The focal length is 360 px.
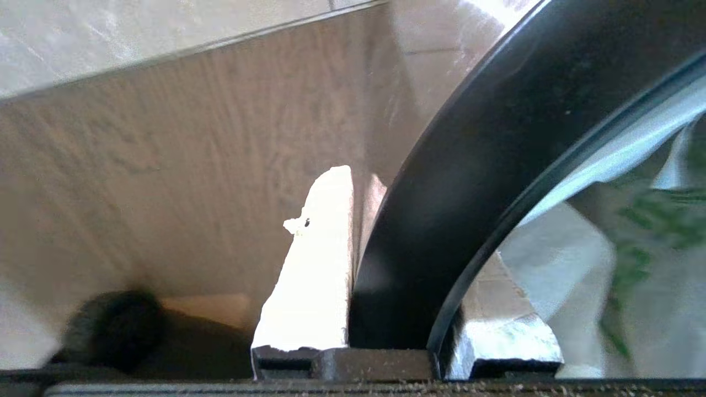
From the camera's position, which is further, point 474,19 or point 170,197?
point 170,197

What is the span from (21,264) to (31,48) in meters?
0.418

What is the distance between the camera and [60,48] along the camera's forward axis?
0.440 metres

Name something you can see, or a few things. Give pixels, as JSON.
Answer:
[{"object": "trash bag", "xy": [623, 258]}]

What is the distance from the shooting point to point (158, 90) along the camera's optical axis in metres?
0.446

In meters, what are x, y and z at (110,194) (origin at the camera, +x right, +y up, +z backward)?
(-0.372, 0.008, -0.537)

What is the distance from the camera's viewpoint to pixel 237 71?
422 mm

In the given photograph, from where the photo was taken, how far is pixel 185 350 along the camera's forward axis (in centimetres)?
59.1

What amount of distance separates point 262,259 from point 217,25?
0.329m

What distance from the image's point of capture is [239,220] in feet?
1.714

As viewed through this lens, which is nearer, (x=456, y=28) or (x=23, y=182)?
(x=456, y=28)

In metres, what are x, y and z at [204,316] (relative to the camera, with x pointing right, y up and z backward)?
(-0.271, -0.210, -0.640)

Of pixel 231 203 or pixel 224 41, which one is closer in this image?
pixel 224 41

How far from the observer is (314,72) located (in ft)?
1.343

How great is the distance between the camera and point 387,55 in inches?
15.38

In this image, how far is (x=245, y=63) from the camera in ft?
1.363

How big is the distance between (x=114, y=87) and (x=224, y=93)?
0.492 feet

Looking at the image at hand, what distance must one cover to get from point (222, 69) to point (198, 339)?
1.519 ft
